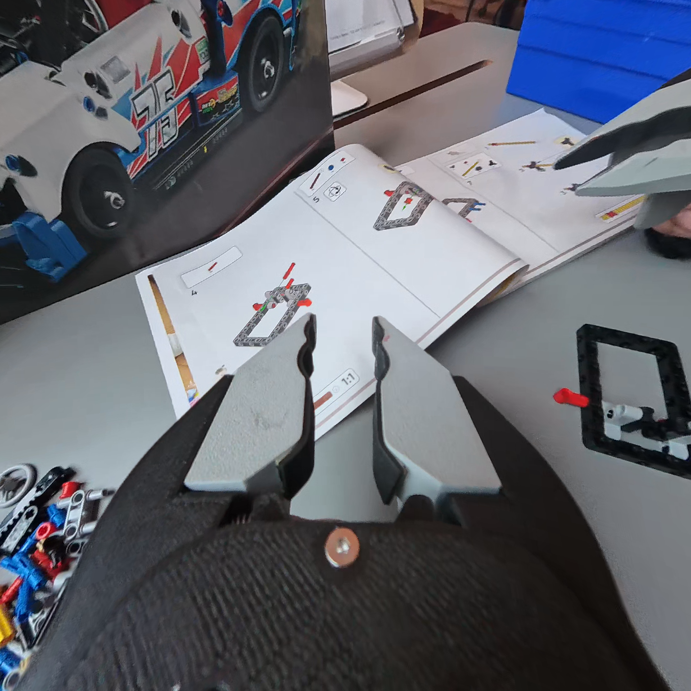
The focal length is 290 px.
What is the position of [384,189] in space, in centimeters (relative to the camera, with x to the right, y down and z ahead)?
(3.2, -12.6, 23.5)

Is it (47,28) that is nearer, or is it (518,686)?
(518,686)

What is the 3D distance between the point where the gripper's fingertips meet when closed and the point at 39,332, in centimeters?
25.5

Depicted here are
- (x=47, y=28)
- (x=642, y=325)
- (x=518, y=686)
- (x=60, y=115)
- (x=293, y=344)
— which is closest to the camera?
(x=518, y=686)

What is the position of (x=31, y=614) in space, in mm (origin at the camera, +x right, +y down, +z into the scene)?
(-145, 125, 134)

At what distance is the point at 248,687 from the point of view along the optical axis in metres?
0.04

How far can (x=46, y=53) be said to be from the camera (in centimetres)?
15.7

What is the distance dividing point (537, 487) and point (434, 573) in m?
0.03

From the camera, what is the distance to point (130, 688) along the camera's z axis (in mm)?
37

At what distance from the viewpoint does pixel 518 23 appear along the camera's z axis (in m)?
2.22

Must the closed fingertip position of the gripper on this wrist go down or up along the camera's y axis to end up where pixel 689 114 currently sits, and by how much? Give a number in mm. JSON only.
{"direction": "up", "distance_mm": 116}

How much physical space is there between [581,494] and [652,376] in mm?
100

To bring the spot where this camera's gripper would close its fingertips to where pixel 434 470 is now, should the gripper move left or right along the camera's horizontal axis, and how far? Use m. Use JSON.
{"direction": "right", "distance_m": 0.021}

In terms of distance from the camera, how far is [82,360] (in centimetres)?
21.5

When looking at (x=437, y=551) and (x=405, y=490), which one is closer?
(x=437, y=551)

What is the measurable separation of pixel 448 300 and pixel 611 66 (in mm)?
383

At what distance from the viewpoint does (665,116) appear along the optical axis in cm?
16.5

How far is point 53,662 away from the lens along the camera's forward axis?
1.61 inches

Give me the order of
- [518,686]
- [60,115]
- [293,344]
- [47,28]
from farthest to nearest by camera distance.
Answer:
[60,115]
[47,28]
[293,344]
[518,686]

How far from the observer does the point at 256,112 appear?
22.6 cm

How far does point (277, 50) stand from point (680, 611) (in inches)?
15.51

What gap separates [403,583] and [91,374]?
252mm

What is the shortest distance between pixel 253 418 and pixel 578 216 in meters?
0.33

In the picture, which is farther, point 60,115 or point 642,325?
point 642,325

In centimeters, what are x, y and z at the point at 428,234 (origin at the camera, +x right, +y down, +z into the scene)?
(6.0, -8.0, 20.9)

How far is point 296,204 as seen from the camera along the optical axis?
0.26 m

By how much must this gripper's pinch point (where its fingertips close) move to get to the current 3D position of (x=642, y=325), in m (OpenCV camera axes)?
(0.214, 0.001, 0.057)
